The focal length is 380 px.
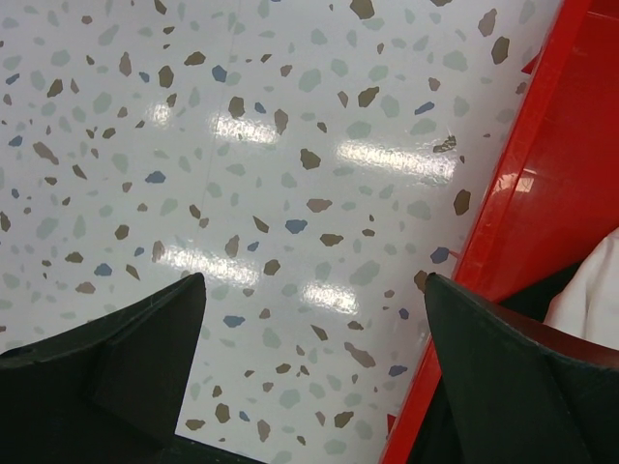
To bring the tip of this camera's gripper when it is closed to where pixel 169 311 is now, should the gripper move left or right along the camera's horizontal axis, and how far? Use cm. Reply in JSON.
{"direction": "left", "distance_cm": 4.3}

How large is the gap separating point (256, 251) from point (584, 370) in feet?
0.94

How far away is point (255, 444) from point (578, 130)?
0.37 m

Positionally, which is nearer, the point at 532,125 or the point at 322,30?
the point at 532,125

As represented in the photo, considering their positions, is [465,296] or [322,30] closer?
[465,296]

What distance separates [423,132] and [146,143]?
0.24 m

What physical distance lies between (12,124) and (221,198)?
0.22 meters

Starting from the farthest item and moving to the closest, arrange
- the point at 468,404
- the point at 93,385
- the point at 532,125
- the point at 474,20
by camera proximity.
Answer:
the point at 474,20
the point at 532,125
the point at 468,404
the point at 93,385

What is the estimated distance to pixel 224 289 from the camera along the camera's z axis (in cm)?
33.8

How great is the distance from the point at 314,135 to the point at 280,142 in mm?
29

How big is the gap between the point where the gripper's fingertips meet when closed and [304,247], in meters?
0.17

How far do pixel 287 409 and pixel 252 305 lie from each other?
0.10 meters

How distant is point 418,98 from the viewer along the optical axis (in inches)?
11.84

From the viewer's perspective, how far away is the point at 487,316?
9.8 cm

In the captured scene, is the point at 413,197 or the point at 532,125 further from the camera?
the point at 413,197

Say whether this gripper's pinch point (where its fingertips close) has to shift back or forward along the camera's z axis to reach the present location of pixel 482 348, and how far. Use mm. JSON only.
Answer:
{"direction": "back", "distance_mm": 51}

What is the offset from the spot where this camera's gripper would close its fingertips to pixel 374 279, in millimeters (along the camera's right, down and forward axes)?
(49, 17, 168)

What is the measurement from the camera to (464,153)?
29.9cm

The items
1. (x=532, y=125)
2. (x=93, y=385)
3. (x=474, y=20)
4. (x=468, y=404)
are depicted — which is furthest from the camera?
(x=474, y=20)

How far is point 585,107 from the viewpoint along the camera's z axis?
27.9 cm

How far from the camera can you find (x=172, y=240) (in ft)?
1.12

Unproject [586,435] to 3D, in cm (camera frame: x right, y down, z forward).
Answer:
(4.5, 3.3, 6.2)

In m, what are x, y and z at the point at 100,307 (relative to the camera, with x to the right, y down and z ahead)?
(-0.206, 0.066, 0.358)

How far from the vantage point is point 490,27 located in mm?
288

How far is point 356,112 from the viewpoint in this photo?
30.9 centimetres

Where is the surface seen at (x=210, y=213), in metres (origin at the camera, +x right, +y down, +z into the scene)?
(-0.094, -0.022, 0.334)

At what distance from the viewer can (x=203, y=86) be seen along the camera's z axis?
0.33 meters
